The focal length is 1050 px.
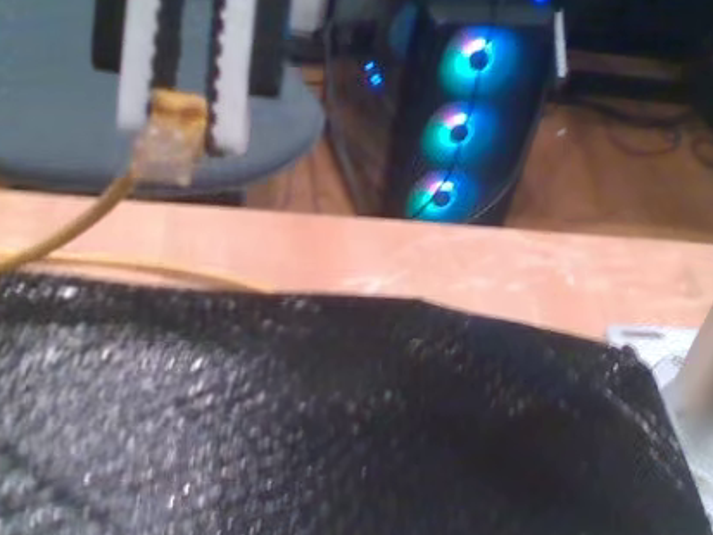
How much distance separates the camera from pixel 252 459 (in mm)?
472

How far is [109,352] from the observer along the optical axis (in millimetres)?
511

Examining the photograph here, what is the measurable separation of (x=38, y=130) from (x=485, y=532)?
94.0 centimetres

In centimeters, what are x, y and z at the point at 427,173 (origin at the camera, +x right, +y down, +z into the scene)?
(12.0, -16.0, 179.1)

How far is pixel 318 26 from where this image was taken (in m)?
2.325

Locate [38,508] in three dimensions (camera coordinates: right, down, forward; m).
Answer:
(-0.131, 0.100, 0.435)

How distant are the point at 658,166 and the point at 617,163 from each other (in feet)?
0.305

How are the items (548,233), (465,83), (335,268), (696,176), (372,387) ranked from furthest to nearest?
(696,176) > (465,83) > (548,233) > (335,268) > (372,387)

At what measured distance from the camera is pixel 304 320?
1.812ft

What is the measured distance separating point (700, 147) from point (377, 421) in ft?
6.656

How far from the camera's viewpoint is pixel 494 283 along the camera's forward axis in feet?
2.419

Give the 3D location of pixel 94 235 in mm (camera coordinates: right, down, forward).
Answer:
(-177, -21, 712)

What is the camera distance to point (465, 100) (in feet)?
5.576

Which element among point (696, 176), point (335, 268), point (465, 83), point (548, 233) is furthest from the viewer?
point (696, 176)

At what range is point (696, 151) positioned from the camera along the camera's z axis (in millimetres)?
2342

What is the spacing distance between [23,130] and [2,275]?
750 mm

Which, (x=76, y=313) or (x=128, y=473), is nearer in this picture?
(x=128, y=473)

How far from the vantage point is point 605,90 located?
2462 millimetres

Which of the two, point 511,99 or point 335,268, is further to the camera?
point 511,99

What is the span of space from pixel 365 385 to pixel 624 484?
133 millimetres

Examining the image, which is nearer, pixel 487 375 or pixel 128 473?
pixel 128 473

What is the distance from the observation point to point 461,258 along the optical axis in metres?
0.755

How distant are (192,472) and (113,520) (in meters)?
0.041
